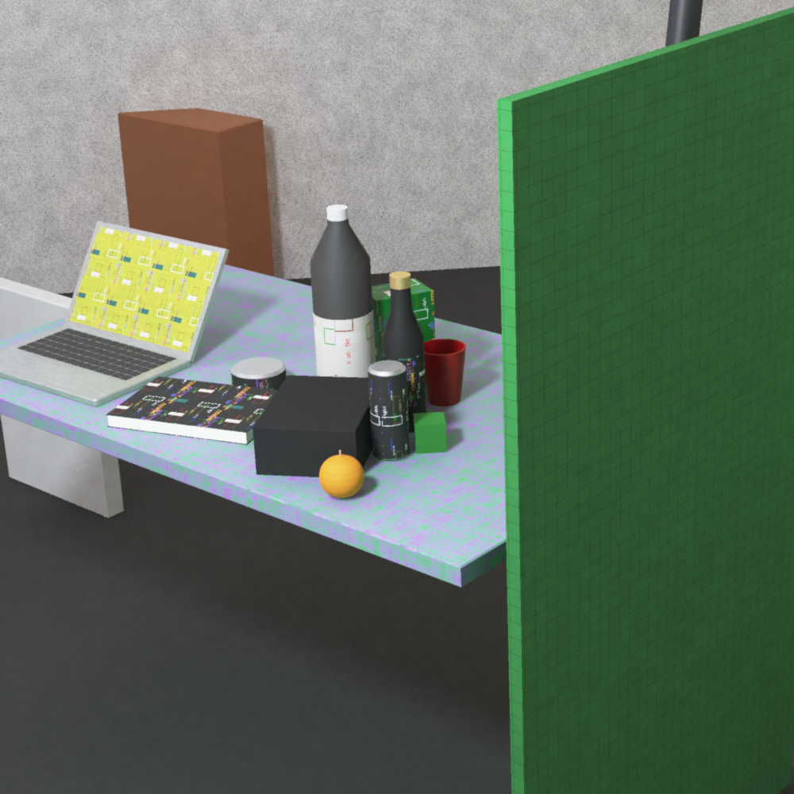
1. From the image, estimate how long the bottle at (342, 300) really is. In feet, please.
0.8 ft.
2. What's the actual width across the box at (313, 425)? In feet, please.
0.5 ft.
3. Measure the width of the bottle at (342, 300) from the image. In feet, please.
0.3 ft.
